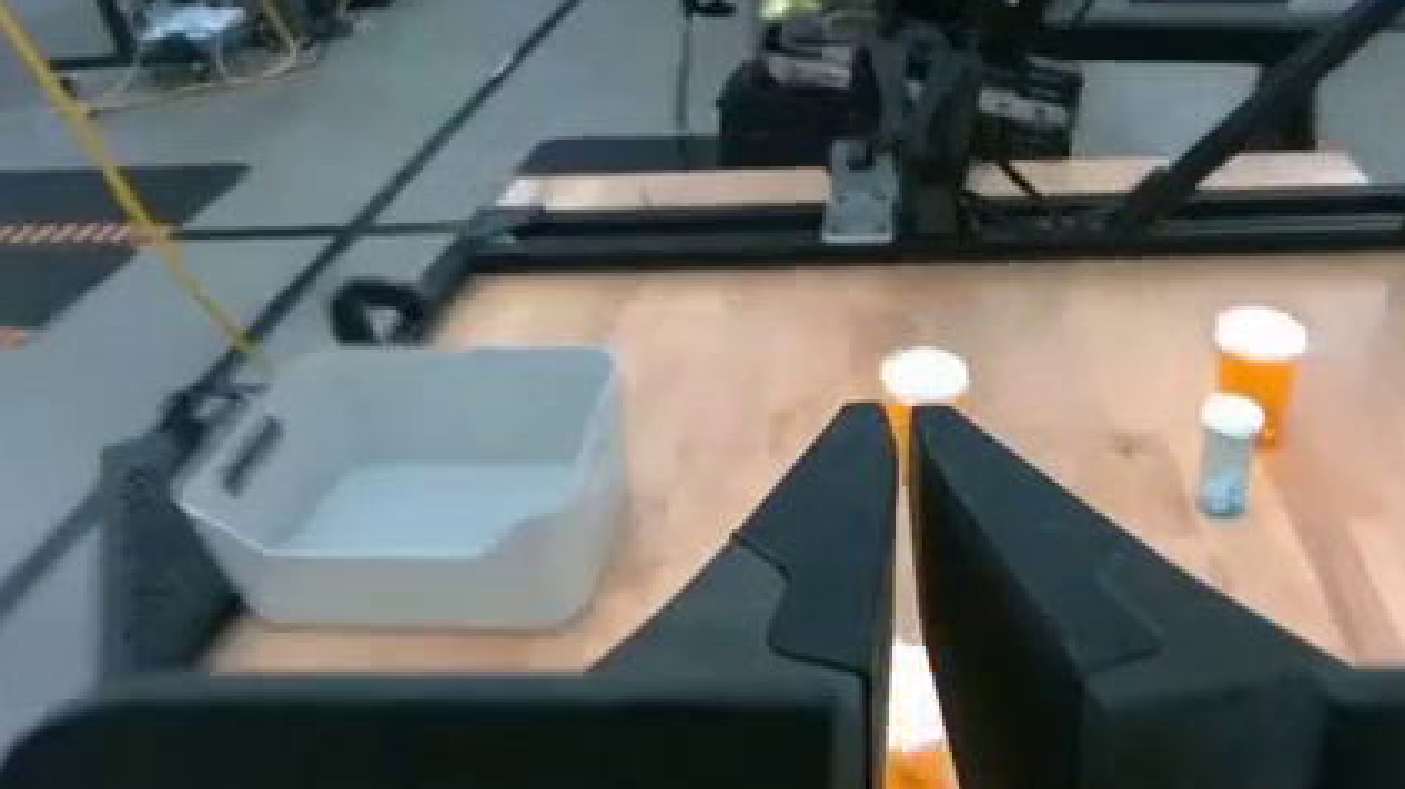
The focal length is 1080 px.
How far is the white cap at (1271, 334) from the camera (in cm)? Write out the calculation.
True size ≈ 4.7 cm
Edges: (1216, 334), (1306, 334)
Size in pixels = 1306 - 1216 = 90 px
Depth = focal length · true size / size in pixels = 1080 · 4.7 / 90 = 56.4 cm
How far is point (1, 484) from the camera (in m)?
1.968
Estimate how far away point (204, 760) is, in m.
0.036
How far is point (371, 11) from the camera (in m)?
4.593
